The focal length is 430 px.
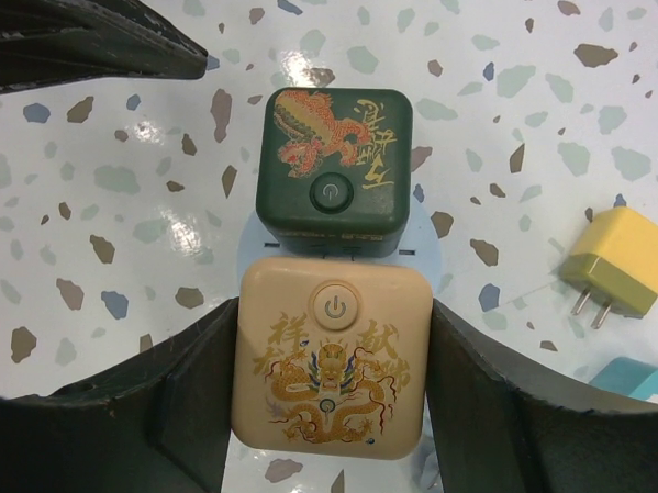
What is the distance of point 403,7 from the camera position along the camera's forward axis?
0.839ft

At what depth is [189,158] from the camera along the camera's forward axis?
24.9 cm

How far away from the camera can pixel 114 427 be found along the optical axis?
62 mm

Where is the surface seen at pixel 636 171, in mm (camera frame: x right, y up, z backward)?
(177, 43, -245)

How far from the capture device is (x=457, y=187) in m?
0.246

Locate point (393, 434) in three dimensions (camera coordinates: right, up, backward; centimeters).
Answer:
(1.8, -5.2, -11.8)

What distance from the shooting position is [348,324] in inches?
4.80

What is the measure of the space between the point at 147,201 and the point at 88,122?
0.194ft

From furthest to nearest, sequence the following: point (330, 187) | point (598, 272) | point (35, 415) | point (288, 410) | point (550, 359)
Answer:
point (550, 359) > point (598, 272) > point (330, 187) > point (288, 410) > point (35, 415)

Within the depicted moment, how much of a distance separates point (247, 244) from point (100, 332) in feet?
0.315

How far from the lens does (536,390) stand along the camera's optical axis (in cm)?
7.1

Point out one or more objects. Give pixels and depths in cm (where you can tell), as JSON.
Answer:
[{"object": "pale blue disc", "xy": [427, 262]}, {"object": "dark green plug", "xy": [336, 168], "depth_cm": 15.8}]

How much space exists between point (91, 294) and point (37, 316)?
3.3 centimetres

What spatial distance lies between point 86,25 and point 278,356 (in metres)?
0.098

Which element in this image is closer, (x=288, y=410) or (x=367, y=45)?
(x=288, y=410)

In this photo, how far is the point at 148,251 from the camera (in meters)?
0.244

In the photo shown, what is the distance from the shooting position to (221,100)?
252mm

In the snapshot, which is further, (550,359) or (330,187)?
(550,359)
